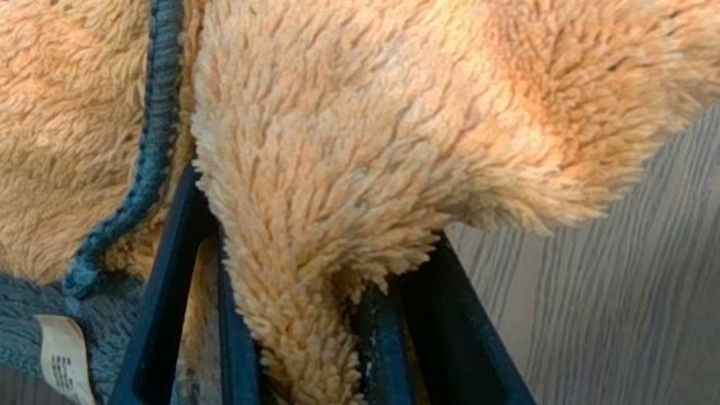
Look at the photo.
Is the camera more than 46 inches away from the surface at (x=621, y=224)? Return a boolean.
false
Checking: how far is the surface at (x=695, y=390) from my camera right now, in inches? Just the number.
21
i need the depth for the surface at (x=583, y=270)
(Unit: inches) Just the number.
20
